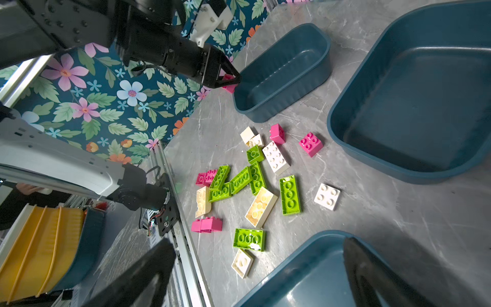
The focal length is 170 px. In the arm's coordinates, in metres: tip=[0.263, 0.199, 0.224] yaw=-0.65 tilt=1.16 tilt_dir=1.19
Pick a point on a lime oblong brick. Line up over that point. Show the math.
Lime oblong brick: at (290, 200)
Where the gripper would land: (332, 264)
Offset right in the picture: about -0.047 m
Offset up in the picture: about 0.091 m
Picture right, in the arm's axes = (cos(yaw), sin(yaw)) = (cos(-0.65), sin(-0.65)) = (0.796, -0.605)
Picture up, in the arm's axes = (-sin(yaw), cos(yaw)) = (0.605, 0.796)
Move = offset right * picture right + offset up * picture up = -0.047 * (0.796, -0.605) + 0.091 * (0.605, 0.796) = (0.018, 0.101) m
Target = tip + move = (0.263, 0.199) + (0.018, 0.101) = (0.281, 0.300) m
Distance to move = sqrt(0.018^2 + 0.101^2) = 0.103 m
Lined up before the move (within 0.02 m)? 0.103 >= 0.02, so no
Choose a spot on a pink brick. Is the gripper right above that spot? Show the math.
Pink brick: at (212, 223)
Where the gripper would land: (332, 264)
Offset right in the picture: about -0.217 m
Offset up in the picture: about 0.075 m
Picture right, in the arm's axes = (cos(yaw), sin(yaw)) = (cos(-0.65), sin(-0.65)) = (0.796, -0.605)
Picture up, in the arm's axes = (-sin(yaw), cos(yaw)) = (0.605, 0.796)
Move = offset right * picture right + offset up * picture up = -0.217 * (0.796, -0.605) + 0.075 * (0.605, 0.796) = (-0.127, 0.191) m
Target = tip + move = (0.263, 0.199) + (-0.127, 0.191) = (0.136, 0.390) m
Distance to move = sqrt((-0.127)^2 + 0.191^2) = 0.229 m
Lined up (within 0.02 m)? 0.229 >= 0.02, so no
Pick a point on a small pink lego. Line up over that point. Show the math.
Small pink lego: at (311, 143)
Where the gripper would land: (332, 264)
Offset right in the picture: about 0.011 m, after correcting for the viewing angle (in raw pixels, the point is left of the landing spot)
Offset up in the picture: about 0.178 m
Picture right, in the arm's axes = (cos(yaw), sin(yaw)) = (cos(-0.65), sin(-0.65)) = (0.796, -0.605)
Picture up, in the arm's axes = (-sin(yaw), cos(yaw)) = (0.605, 0.796)
Move = offset right * picture right + offset up * picture up = 0.011 * (0.796, -0.605) + 0.178 * (0.605, 0.796) = (0.116, 0.135) m
Target = tip + move = (0.263, 0.199) + (0.116, 0.135) = (0.379, 0.334) m
Distance to move = sqrt(0.116^2 + 0.135^2) = 0.178 m
Lined up before the move (within 0.02 m)? 0.178 >= 0.02, so no
